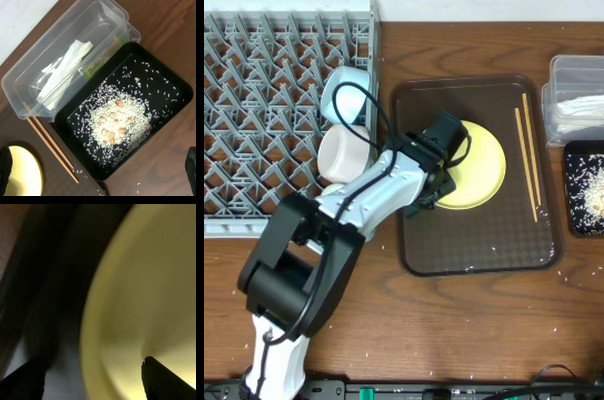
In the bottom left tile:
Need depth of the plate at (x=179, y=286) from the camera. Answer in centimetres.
~9.8 cm
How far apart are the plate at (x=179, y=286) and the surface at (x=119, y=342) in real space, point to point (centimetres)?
~4.6 cm
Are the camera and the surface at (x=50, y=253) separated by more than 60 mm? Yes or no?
yes
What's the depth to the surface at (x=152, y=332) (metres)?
~0.103 m
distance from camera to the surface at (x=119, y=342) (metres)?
~0.100 m
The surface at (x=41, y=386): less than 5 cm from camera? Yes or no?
no
